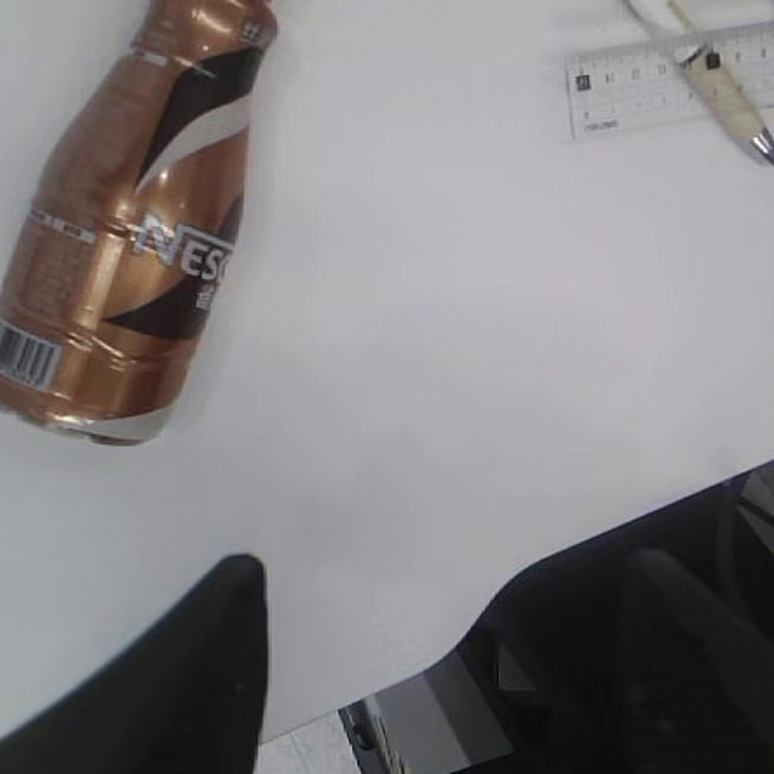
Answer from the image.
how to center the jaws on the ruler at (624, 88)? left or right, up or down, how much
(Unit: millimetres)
Right 68mm / up 63mm
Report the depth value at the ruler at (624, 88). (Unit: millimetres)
319mm
